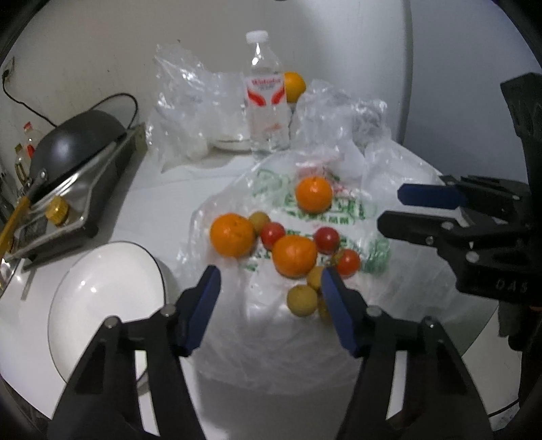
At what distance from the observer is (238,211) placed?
0.234m

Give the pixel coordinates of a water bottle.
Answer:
(266, 98)

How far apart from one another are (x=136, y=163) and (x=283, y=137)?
1.267 ft

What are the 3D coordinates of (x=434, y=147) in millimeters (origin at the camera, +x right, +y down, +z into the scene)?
(471, -203, 429)

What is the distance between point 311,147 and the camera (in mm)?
251

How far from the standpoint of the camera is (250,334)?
0.148 metres

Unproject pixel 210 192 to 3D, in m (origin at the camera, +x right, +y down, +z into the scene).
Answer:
(-0.089, -0.040, 0.305)

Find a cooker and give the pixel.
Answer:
(75, 162)

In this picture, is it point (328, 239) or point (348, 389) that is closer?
point (348, 389)

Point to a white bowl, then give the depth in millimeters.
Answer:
(102, 305), 158 millimeters

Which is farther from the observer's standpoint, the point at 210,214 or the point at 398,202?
the point at 398,202

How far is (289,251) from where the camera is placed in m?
0.171

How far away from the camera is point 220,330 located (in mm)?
150

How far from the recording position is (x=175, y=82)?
0.238 meters

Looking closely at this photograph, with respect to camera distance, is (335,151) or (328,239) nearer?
(328,239)

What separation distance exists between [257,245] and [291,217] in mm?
58

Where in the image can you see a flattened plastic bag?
(315,217)

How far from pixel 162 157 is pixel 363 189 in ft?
1.197

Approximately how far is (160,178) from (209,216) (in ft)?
0.790

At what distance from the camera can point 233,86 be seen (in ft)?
1.003

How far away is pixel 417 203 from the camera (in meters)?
0.131
